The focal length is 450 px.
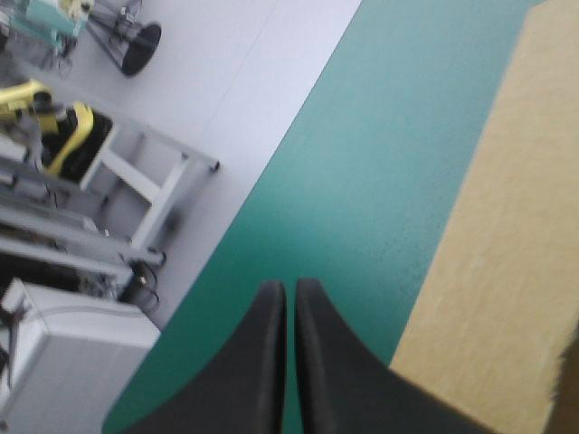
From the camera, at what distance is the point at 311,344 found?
0.279 ft

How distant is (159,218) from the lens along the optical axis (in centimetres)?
247.7

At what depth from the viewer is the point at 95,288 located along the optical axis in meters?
2.39

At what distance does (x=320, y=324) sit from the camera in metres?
0.09

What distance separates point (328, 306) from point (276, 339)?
18mm

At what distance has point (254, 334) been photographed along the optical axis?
3.45 inches

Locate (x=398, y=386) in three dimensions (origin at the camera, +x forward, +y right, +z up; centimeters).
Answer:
(7.0, 1.7, -3.0)

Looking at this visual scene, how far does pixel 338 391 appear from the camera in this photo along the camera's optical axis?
68 mm

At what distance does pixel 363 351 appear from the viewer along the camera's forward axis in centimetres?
8.2

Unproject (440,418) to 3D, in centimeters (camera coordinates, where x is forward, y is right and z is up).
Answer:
(6.1, 2.1, -3.0)

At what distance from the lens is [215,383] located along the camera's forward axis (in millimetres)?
72

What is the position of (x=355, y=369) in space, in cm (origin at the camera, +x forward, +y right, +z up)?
(7.5, 1.2, -2.9)

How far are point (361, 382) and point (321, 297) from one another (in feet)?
0.10

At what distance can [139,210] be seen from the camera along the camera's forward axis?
2829mm
